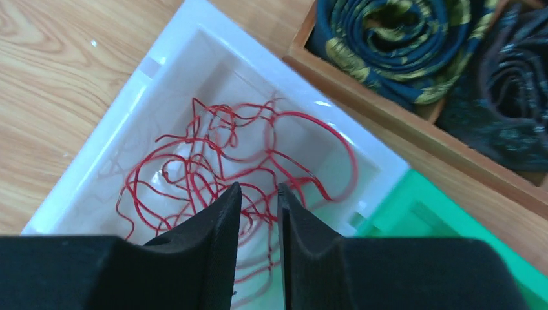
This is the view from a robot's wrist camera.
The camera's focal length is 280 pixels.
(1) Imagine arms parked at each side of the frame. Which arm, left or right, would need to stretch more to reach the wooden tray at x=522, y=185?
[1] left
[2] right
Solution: [1]
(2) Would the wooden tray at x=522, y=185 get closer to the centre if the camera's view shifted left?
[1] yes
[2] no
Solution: [2]
